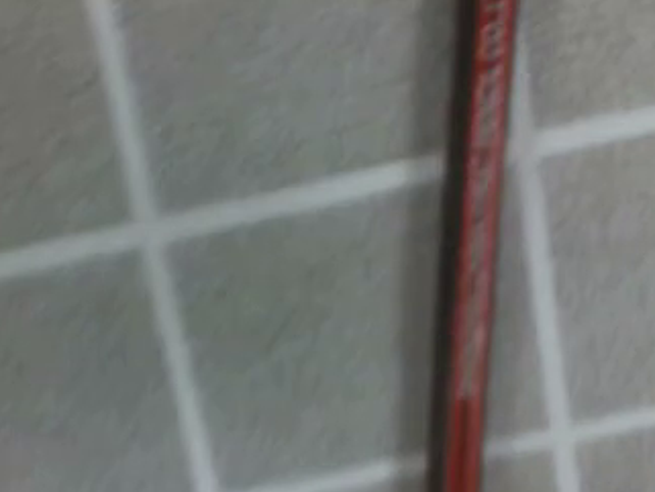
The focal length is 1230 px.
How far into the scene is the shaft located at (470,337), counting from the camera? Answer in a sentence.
It's about 6.8 in away.
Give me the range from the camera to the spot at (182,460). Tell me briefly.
6.8 in.
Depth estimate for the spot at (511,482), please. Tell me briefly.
Looks like 7.2 in.
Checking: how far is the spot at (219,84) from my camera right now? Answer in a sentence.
It's about 6.5 in away.
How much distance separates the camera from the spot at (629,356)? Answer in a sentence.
It's about 7.1 in away.
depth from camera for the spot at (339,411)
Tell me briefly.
About 6.9 in.
